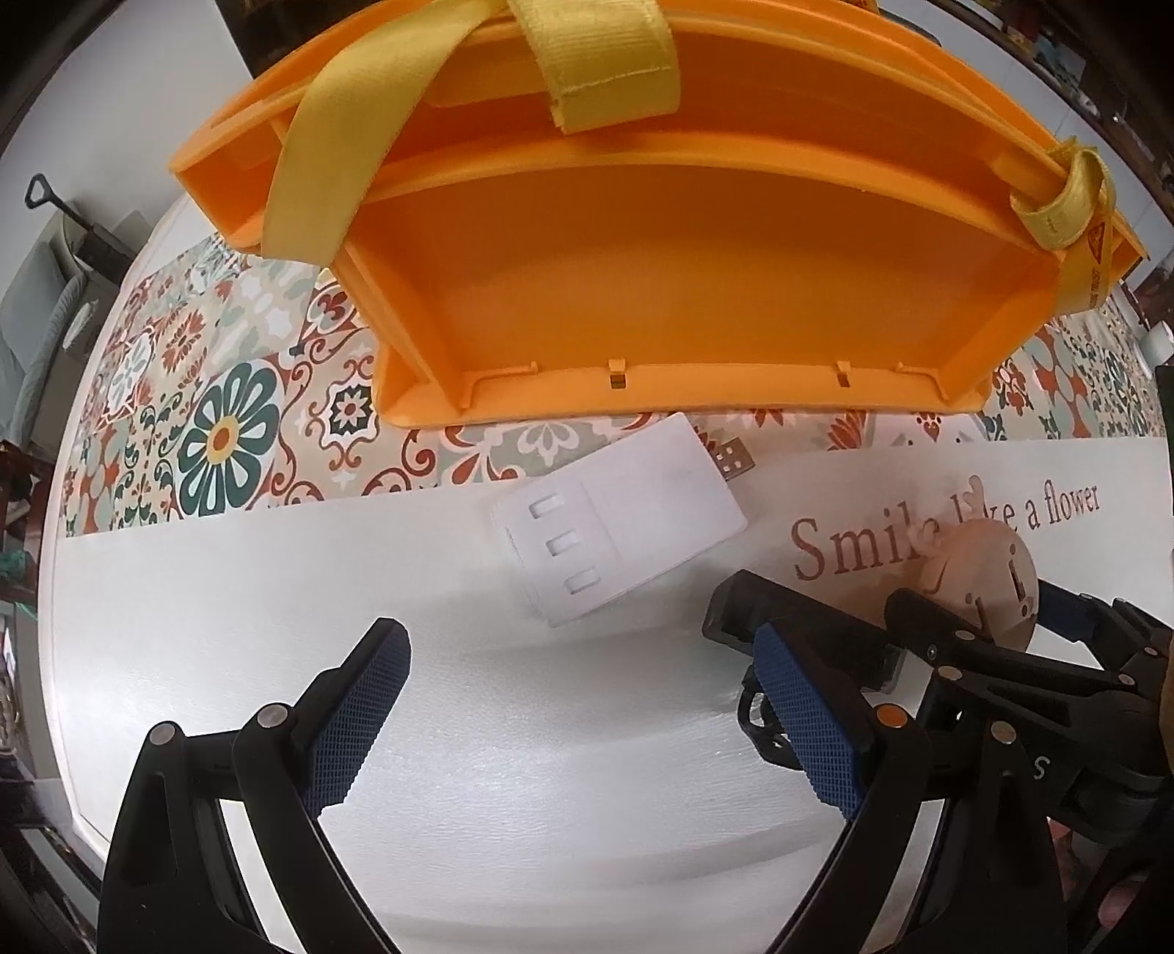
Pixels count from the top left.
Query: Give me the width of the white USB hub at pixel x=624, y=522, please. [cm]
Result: about 4.7 centimetres
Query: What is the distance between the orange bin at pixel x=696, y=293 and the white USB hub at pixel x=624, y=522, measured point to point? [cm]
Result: about 7.8 centimetres
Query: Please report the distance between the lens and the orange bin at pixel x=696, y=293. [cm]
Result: about 12.5 centimetres
